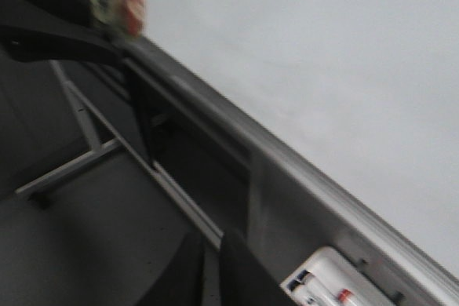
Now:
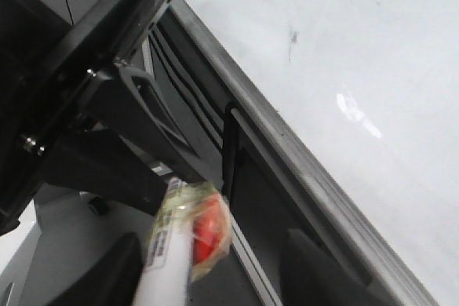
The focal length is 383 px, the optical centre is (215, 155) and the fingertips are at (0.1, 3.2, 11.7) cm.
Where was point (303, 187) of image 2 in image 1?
[172, 86]
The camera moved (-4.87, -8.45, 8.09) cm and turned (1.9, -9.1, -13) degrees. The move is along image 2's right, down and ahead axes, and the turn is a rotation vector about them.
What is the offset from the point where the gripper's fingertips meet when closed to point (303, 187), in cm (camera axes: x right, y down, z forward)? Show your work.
Match in image 1: (172, 86)
Lens distortion: small
With the camera's turn undone = (172, 86) rotated by (-1.9, 9.1, 13) degrees = (248, 98)
Parallax in y = 98 - 187 = -89 px
Pixels from centre = 98 - 155 = -57 px
Depth = (focal length * move down - pixels from centre * move ahead) / parallax = (383 * (-8.45) - (-57) * 8.09) / (-89) = (-3236.35 - (-461.13)) / (-89) = -2775.22 / (-89) = 31.2 cm
Right of the camera = (x - centre x) * depth / focal length = (303 - 215) * 31.2 / 383 = 7.2 cm
Down from the camera = (y - centre y) * depth / focal length = (187 - 155) * 31.2 / 383 = 2.6 cm
Offset = (right, down, depth) - fingertips = (7.2, 2.6, 31.2) - (0.1, 3.2, 11.7) = (7.1, -0.6, 19.5) cm
Between the fingers? no
